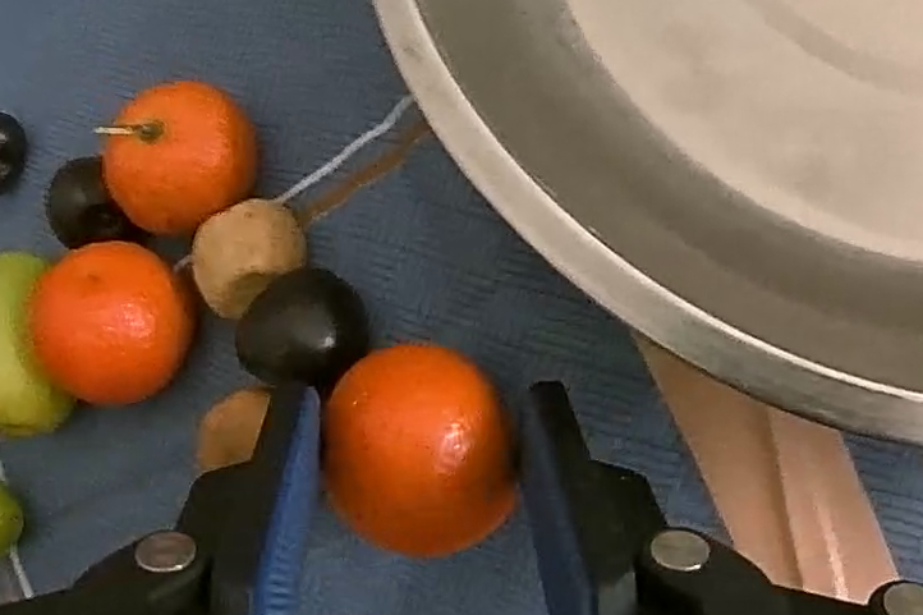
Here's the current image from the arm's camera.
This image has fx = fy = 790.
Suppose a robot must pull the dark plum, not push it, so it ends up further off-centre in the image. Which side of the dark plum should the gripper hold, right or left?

left

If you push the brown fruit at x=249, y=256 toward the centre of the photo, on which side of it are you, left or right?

left

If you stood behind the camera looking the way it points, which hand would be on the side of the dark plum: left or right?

left

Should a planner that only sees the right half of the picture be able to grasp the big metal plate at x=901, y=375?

yes

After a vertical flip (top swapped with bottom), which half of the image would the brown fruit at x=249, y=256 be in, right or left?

left

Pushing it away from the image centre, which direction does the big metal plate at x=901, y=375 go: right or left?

right

